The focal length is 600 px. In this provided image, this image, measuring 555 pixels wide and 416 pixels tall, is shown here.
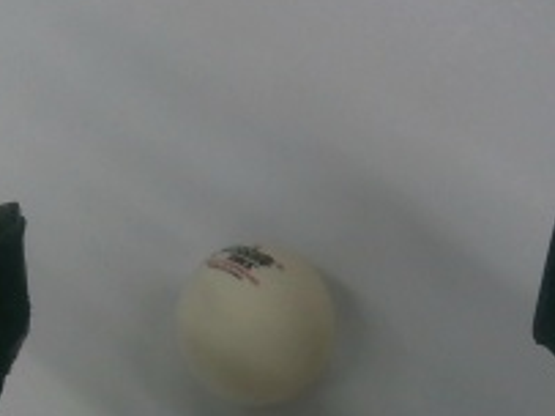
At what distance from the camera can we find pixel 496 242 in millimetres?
193

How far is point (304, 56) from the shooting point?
21.2 centimetres

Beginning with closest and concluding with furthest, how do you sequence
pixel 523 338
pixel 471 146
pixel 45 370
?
1. pixel 45 370
2. pixel 523 338
3. pixel 471 146

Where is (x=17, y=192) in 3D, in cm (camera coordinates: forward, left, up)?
(18.1, 8.2, 0.5)

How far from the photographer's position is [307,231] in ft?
0.614

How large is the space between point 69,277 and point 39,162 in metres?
0.040

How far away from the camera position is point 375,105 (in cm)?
20.8

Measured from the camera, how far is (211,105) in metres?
0.201

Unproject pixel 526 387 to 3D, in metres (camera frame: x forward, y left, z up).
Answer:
(0.177, -0.071, -0.051)

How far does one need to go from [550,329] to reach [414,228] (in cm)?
10.2

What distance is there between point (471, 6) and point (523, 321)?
118 millimetres

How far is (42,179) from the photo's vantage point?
0.183m

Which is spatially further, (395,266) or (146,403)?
(395,266)

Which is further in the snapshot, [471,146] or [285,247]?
[471,146]

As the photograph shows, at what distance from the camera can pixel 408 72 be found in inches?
8.44

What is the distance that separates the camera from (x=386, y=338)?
17.8 cm

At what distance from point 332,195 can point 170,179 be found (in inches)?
2.04

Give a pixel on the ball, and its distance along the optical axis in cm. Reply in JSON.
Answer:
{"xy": [258, 327], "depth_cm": 13.6}
